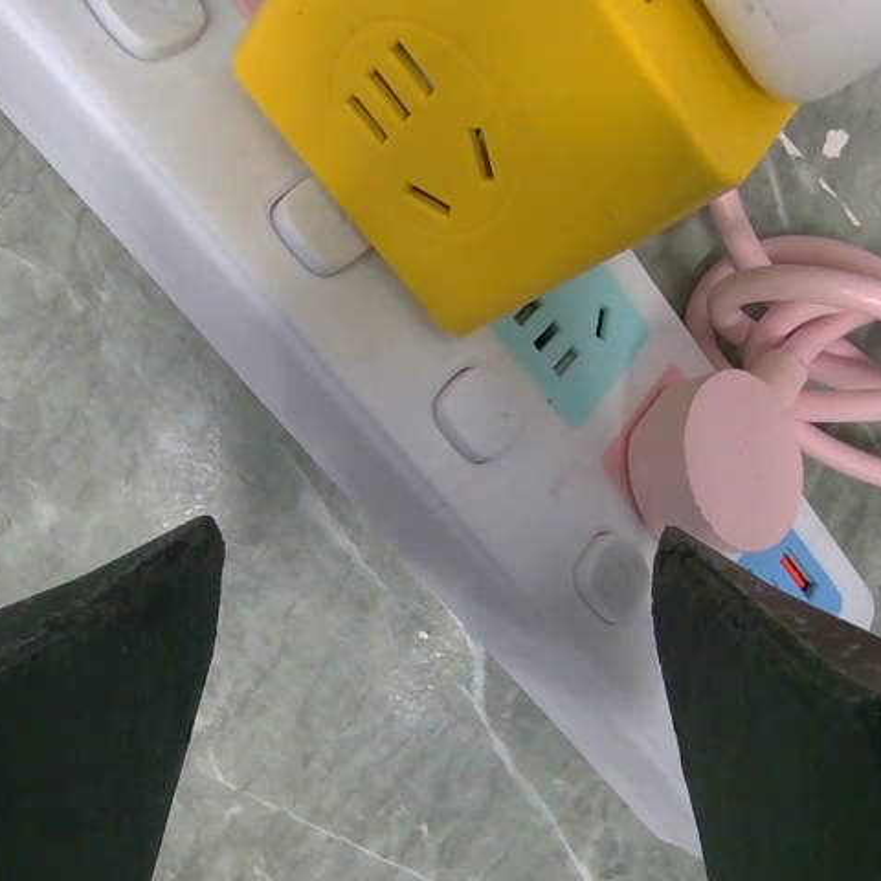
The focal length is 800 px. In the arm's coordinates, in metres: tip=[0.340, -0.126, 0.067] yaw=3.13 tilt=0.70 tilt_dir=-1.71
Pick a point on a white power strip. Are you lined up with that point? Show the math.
White power strip: at (518, 531)
Going straight down, the gripper lands at: (437, 538)
Gap right in the image ≈ 0.014 m
Gap up in the image ≈ 0.002 m
Image right, in the arm's axes = (cos(yaw), sin(yaw)) = (cos(3.13), sin(3.13)) = (-1.000, 0.012)
Image up, in the arm's axes = (-sin(yaw), cos(yaw)) = (-0.012, -1.000)
Move = gap right · image right + gap up · image up = 0.014 · (-1.000, 0.012) + 0.002 · (-0.012, -1.000) = (-0.014, -0.002) m
New position = tip + move = (0.340, -0.126) + (-0.014, -0.002) = (0.326, -0.128) m
Length of the move = √((-0.014)² + (-0.002)²) = 0.014 m
Lined up (within 0.02 m)? 0.014 < 0.02, so yes
